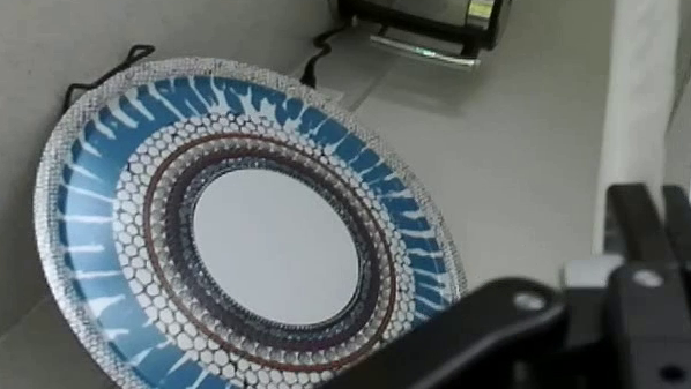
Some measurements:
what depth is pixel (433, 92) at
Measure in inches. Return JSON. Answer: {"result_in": 49.0}
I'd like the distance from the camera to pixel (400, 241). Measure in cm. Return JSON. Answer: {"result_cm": 89.4}
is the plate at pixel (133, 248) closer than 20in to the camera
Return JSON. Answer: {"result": false}
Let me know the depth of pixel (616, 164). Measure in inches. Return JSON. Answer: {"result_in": 6.4}
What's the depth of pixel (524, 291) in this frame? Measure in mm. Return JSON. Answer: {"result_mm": 119}
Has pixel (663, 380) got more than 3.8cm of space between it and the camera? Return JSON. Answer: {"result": true}
